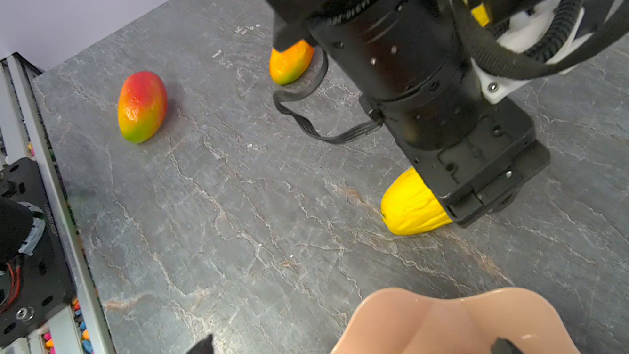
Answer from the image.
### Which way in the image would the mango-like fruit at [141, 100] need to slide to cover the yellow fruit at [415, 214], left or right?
Right

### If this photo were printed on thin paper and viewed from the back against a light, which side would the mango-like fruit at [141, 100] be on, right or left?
Right

